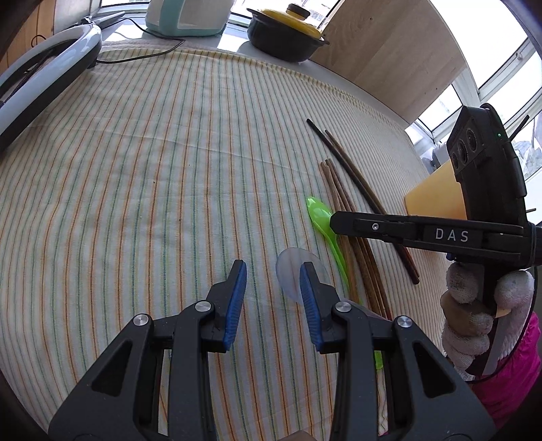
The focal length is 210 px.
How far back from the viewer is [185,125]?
158 millimetres

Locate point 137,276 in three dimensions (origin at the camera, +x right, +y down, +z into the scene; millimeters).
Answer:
(-76, 35, 96)

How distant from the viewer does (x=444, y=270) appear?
0.886 ft

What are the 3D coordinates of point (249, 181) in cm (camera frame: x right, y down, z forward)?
(-1.7, -2.5, 16.3)

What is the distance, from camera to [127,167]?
0.390ft

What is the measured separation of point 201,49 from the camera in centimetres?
23.6

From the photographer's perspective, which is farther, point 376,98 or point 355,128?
point 376,98

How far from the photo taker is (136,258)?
0.101 metres

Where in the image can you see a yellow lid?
(289, 21)

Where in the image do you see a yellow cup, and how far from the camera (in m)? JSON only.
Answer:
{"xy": [433, 196], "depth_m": 0.225}

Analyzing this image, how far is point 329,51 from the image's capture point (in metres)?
0.406

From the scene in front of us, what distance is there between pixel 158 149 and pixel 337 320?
157 mm

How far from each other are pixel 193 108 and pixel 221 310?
17.7cm

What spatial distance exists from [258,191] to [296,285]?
7.7 cm

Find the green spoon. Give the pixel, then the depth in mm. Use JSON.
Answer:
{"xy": [320, 216], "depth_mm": 174}

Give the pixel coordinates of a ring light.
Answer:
(40, 74)

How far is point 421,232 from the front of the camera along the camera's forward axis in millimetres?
119

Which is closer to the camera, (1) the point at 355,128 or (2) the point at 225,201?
(2) the point at 225,201

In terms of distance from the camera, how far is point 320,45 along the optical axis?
31.9 centimetres

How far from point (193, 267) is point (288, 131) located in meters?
0.172

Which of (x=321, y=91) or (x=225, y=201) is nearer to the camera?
(x=225, y=201)

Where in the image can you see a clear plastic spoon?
[291, 271]
